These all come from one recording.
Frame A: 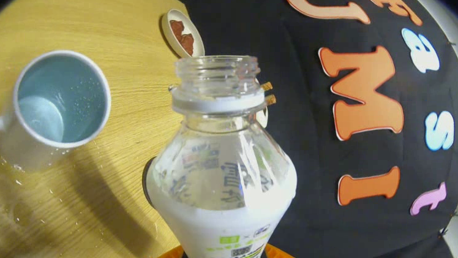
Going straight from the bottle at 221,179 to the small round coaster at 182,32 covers 23.1 inches.
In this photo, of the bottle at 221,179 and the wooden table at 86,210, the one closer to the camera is the bottle.
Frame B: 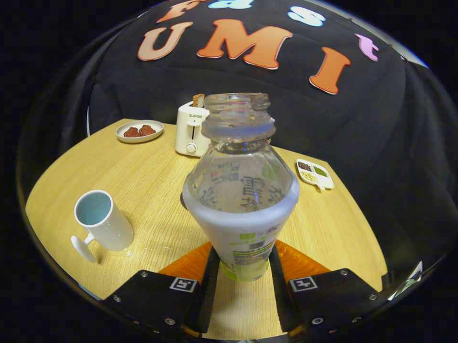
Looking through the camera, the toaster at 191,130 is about 15.7 inches away.
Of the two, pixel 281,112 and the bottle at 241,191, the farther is pixel 281,112.
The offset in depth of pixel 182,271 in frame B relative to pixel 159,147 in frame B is -16.0 inches.
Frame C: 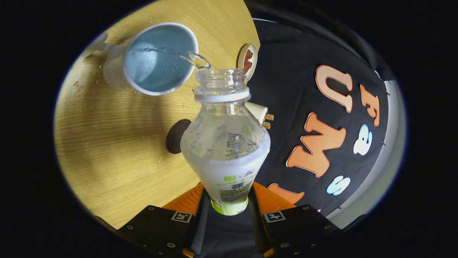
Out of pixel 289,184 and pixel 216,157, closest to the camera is pixel 216,157.
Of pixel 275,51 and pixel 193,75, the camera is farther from pixel 275,51.
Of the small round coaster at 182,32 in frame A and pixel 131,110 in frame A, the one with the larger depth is the small round coaster at 182,32 in frame A.
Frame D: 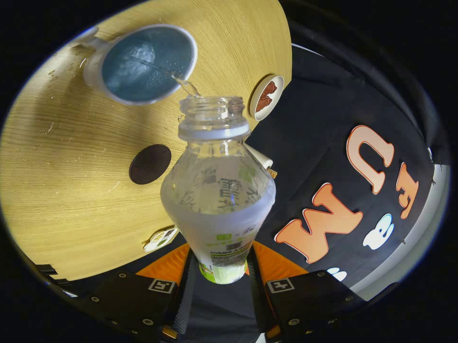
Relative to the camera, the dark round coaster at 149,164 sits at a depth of 10.2 inches.
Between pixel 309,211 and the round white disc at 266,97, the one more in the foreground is the round white disc at 266,97.
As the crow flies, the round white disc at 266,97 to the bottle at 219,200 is 19.7 inches.
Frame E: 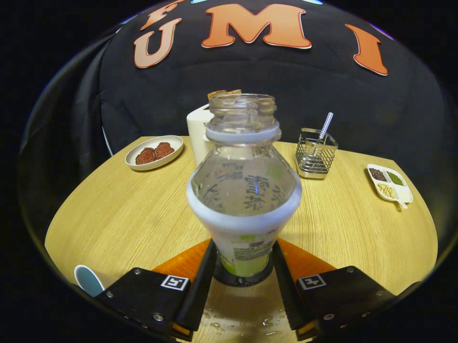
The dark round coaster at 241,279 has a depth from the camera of 5.3 inches.
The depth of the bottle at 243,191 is 2.7 inches.
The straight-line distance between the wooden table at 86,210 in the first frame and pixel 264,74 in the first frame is 26.1 inches.
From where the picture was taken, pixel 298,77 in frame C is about 22.6 inches away.
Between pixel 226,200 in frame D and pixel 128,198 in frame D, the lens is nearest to pixel 226,200 in frame D.
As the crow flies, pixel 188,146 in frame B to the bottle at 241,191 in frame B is 15.5 inches.
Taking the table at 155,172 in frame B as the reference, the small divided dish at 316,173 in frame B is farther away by 4.7 inches.
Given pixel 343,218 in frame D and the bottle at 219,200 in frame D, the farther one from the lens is pixel 343,218 in frame D.
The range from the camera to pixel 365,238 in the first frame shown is 24.3 inches.
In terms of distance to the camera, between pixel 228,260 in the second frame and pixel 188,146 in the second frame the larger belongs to pixel 188,146 in the second frame.
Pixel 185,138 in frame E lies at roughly 21.7 inches from the camera.
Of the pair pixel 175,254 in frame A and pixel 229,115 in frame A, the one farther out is pixel 175,254 in frame A.
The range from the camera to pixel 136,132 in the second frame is 20.6 inches.
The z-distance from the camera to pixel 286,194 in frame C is 23.5 inches.
